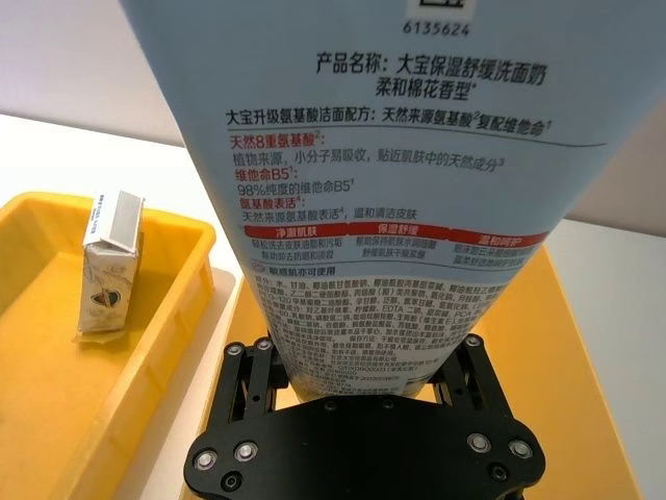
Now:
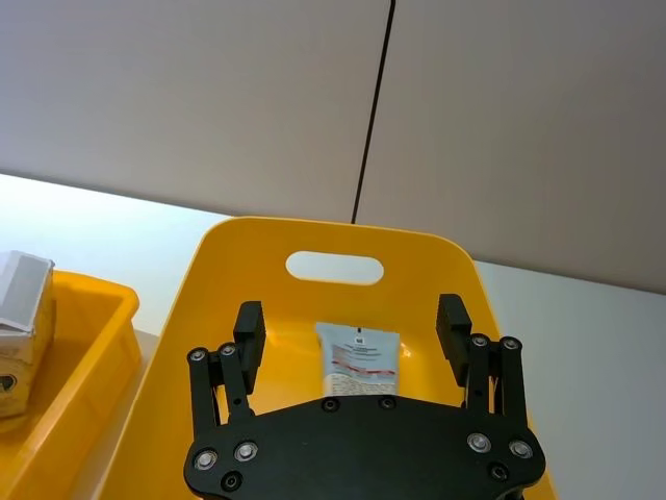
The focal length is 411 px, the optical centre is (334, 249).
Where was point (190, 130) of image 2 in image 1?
hidden
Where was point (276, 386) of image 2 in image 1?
hidden
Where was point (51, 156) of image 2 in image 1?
[121, 111]
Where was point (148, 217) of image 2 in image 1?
hidden
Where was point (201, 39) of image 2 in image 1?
out of view
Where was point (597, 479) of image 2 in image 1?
[636, 410]
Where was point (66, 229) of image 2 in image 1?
[138, 178]
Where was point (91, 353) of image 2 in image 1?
[181, 275]
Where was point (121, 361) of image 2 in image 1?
[201, 288]
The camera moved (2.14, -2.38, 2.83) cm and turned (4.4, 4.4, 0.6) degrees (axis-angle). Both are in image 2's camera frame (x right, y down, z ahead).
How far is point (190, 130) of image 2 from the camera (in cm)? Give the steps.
Same point in image 1: hidden, so can't triangulate
Depth by eye ≈ 42.6 cm
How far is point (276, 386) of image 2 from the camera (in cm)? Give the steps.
Same point in image 1: hidden, so can't triangulate
Depth by eye ≈ 33.8 cm
